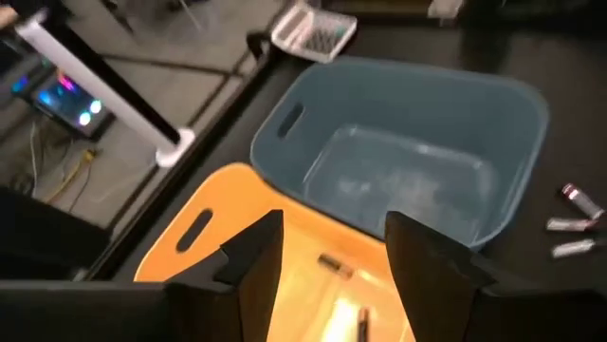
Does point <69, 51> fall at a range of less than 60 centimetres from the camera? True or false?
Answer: false
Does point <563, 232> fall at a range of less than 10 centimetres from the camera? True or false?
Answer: false
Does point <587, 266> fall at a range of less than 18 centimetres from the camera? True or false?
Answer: false
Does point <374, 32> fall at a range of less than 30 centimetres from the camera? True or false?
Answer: false
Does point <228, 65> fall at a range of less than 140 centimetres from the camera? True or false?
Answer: false
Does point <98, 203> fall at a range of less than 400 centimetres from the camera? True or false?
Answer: true
